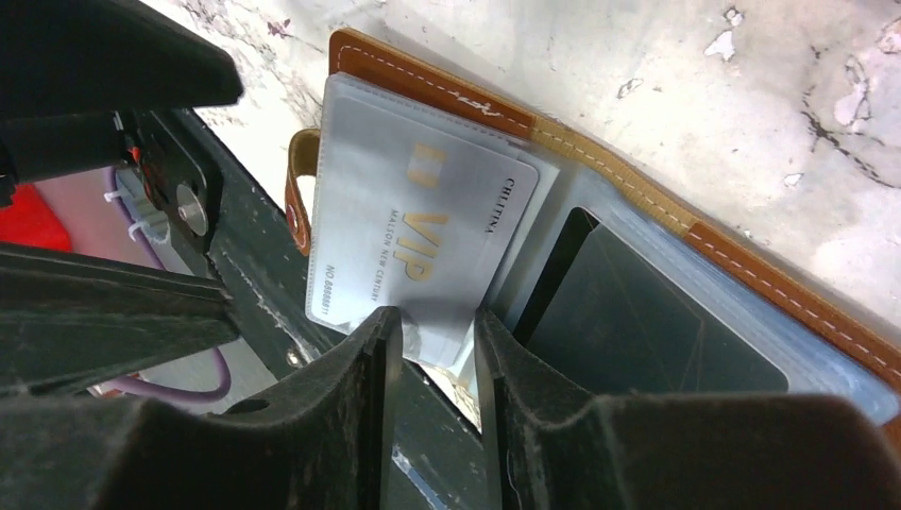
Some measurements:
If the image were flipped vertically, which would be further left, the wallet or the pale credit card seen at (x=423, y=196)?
the pale credit card
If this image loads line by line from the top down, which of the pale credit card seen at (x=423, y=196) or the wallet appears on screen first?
the pale credit card
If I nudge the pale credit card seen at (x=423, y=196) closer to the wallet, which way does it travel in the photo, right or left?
right
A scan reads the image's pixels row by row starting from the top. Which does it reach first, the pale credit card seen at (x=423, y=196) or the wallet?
the pale credit card
